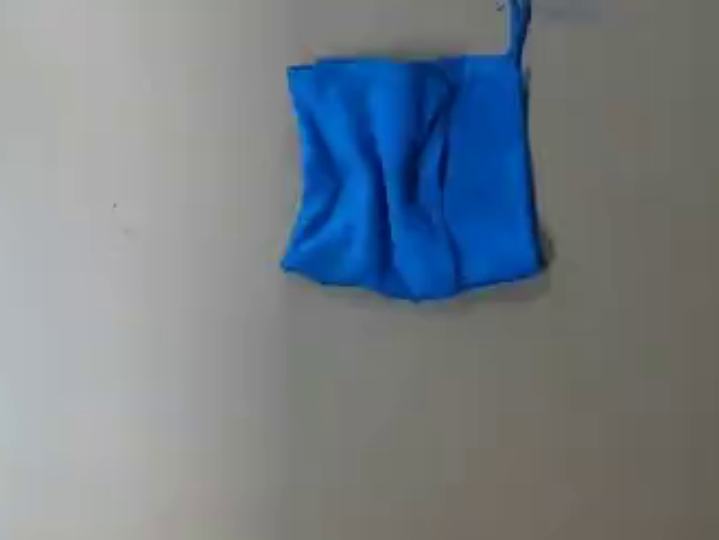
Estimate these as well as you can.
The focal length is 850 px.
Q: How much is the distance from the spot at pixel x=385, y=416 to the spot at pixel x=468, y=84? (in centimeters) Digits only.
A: 22.2
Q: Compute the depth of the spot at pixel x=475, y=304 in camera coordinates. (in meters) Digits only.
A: 0.563
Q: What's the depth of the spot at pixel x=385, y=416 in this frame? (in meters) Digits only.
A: 0.571
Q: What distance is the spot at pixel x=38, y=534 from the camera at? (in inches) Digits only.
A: 23.0
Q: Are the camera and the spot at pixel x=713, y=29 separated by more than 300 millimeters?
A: Yes
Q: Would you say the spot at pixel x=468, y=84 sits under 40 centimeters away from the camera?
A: No
